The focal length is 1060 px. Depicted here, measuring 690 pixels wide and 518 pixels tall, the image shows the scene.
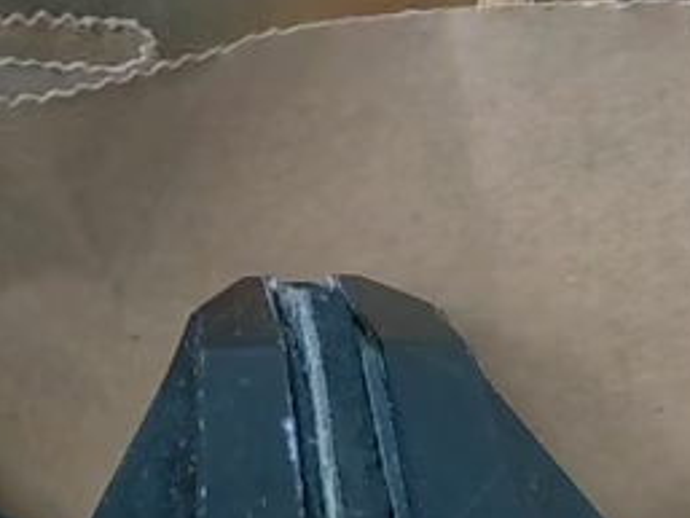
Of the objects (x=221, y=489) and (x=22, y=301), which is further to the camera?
(x=22, y=301)

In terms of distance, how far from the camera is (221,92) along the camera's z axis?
100mm

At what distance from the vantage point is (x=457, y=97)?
9.6 centimetres

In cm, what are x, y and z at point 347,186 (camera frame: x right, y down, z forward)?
(0.0, -0.7, 10.1)

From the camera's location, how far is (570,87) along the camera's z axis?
0.304 feet

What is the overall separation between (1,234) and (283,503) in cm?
5.5

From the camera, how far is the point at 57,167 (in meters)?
0.103

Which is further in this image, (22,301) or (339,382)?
(22,301)

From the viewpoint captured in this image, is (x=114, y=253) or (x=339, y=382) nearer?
(x=339, y=382)

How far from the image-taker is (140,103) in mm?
100

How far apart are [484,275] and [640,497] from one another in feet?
0.076

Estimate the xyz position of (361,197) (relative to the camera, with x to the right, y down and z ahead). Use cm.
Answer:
(0.1, -0.6, 10.1)

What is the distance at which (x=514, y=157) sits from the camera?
0.314 feet

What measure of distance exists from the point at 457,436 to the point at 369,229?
0.033 m

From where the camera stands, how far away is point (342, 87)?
0.098 metres

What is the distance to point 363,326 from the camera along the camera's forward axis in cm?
8.4

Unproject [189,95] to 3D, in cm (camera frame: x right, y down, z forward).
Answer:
(-1.5, -1.6, 10.0)

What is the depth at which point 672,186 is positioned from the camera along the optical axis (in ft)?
0.305

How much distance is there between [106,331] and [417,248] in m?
0.034
